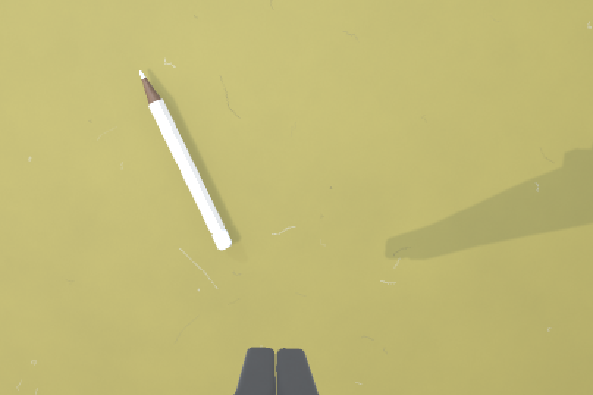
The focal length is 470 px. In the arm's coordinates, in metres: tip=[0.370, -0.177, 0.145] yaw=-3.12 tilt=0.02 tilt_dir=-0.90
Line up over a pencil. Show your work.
Pencil: at (187, 166)
Where the gripper would land: (275, 291)
Error right in the picture ≈ -0.043 m
Error up in the picture ≈ 0.061 m
Picture right, in the arm's axes = (cos(yaw), sin(yaw)) = (cos(-3.12), sin(-3.12)) = (-1.000, -0.022)
Picture up, in the arm's axes = (-sin(yaw), cos(yaw)) = (0.022, -1.000)
Move = error right × picture right + error up × picture up = -0.043 × (-1.000, -0.022) + 0.061 × (0.022, -1.000) = (0.044, -0.060) m
New position = tip + move = (0.370, -0.177) + (0.044, -0.060) = (0.414, -0.237) m
Distance to move = √(0.044² + (-0.060)²) = 0.074 m
Already lined up (within 0.02 m)? 0.074 ≥ 0.02, so no
